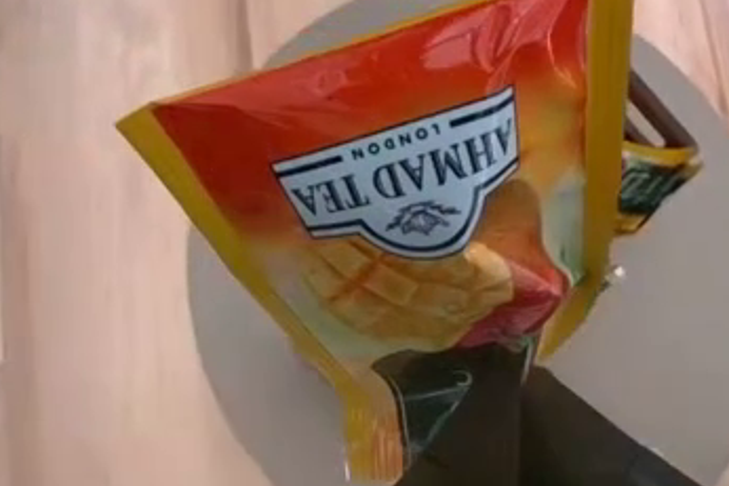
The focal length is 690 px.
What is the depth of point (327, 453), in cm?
37.5
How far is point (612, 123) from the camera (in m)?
0.095
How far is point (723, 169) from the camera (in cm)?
47.6
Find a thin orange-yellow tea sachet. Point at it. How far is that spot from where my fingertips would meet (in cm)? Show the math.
Where the fingertips would meet: pixel (512, 398), depth ≈ 10.9 cm
Thin orange-yellow tea sachet: pixel (390, 173), depth ≈ 9.0 cm
Forward = object depth - fingertip depth = 9.0 - 10.9 = -1.9 cm
Right of the fingertips ≈ -1.8 cm
Down from the fingertips ≈ -3.3 cm
Total distance = sqrt(forward^2 + right^2 + down^2) = sqrt((-1.9)^2 + (-1.8)^2 + (-3.3)^2) = 4.2 cm
